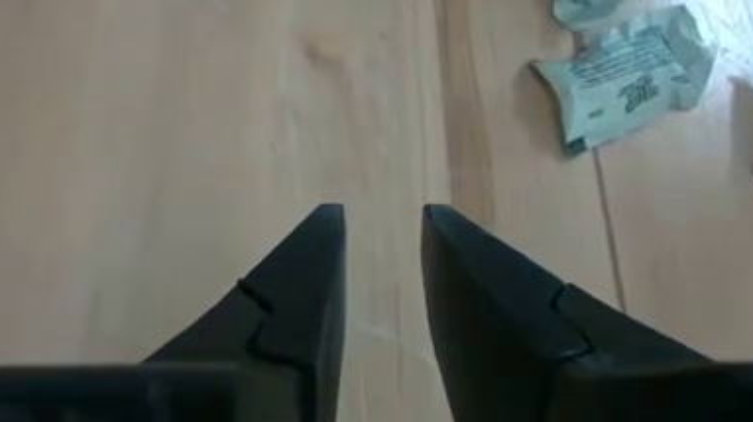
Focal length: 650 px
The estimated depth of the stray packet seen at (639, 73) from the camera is 7.0in.
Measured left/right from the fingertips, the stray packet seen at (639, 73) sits 2.9in right.
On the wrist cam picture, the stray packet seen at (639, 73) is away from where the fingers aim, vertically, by 0.3in up.
